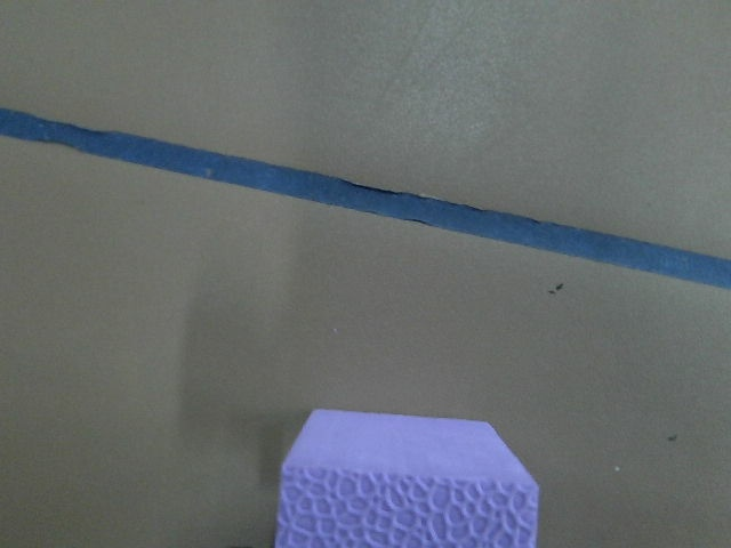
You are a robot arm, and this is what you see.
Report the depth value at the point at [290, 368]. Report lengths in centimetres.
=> That's 18.4 centimetres.
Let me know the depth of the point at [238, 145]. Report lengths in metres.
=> I'd estimate 0.188 metres.
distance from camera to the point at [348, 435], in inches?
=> It's roughly 6.0 inches from the lens.
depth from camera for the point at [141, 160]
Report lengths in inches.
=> It's 7.4 inches away.
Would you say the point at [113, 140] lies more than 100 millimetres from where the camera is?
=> yes
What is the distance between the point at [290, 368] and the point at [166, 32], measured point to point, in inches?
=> Around 5.1 inches, point to point.
